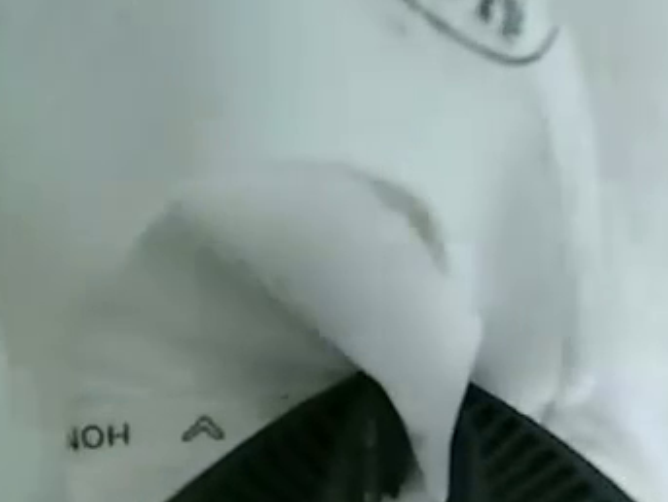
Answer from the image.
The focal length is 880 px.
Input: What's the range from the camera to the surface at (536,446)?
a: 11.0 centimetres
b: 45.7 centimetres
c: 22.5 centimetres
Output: a
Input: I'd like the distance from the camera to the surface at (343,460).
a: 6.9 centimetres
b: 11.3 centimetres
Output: b
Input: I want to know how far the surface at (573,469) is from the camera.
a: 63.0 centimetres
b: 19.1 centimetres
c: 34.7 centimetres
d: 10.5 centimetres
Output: d
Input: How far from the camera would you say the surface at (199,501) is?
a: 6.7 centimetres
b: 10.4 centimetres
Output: b
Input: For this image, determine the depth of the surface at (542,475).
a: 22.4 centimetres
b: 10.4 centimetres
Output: b
